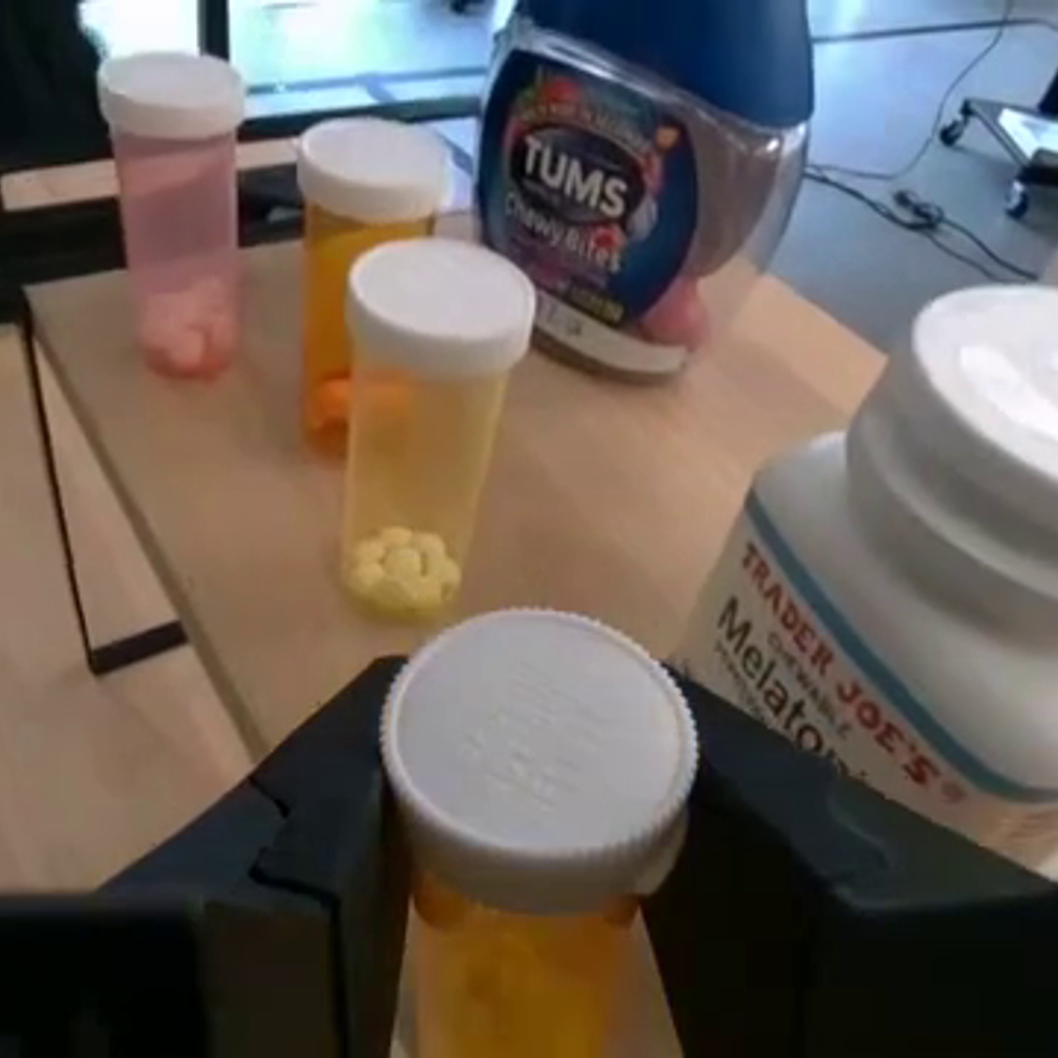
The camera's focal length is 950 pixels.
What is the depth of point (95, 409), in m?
0.20
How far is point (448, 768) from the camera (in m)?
0.08
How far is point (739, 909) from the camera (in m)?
0.07
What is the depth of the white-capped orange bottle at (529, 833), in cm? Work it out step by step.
Physical span ≈ 2.2 cm
Edges: (407, 833), (683, 833)
Span in the image = 683 - 407 = 276 px
Distance = focal length × physical span / span in the image = 950 × 2.2 / 276 = 7.6 cm
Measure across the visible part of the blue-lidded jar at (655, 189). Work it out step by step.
Physical span ≈ 7.2 cm
Edges: (474, 189), (797, 189)
Span in the image = 797 - 474 = 323 px
